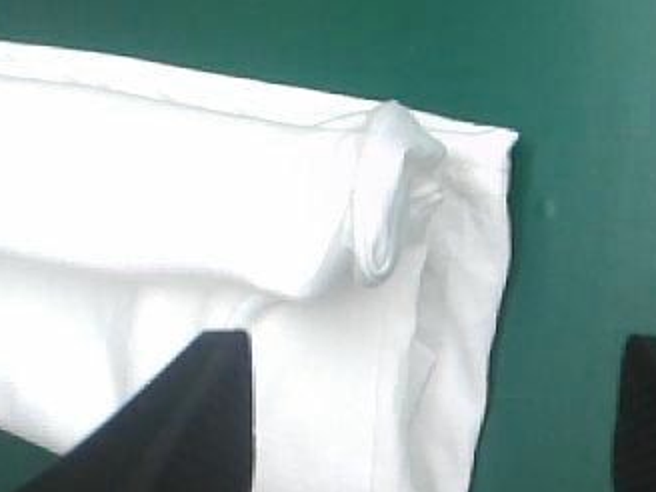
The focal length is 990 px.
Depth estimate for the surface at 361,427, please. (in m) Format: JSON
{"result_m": 0.301}
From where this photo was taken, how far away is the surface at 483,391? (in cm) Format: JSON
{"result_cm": 28.6}
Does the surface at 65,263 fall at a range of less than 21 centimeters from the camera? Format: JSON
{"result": false}
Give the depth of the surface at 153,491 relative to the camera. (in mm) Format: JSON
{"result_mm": 88}
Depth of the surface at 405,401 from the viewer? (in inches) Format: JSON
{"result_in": 11.6}
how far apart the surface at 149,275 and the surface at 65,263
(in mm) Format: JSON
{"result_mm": 38}
